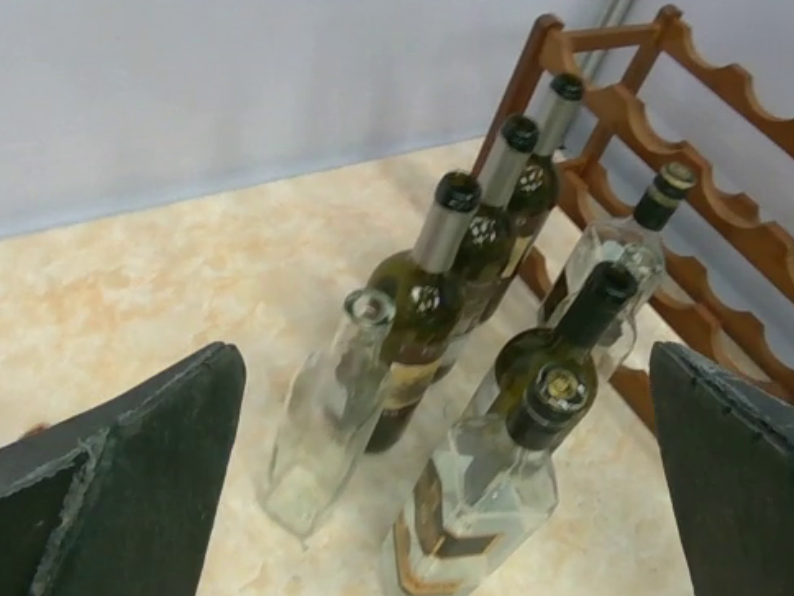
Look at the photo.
How far past the fingertips, in the pointing direction, is the green wine bottle at (545, 347)? ~18.7 cm
In this wrist-cam shot, is the green wine bottle at (545, 347) right of the fingers? (yes/no) Yes
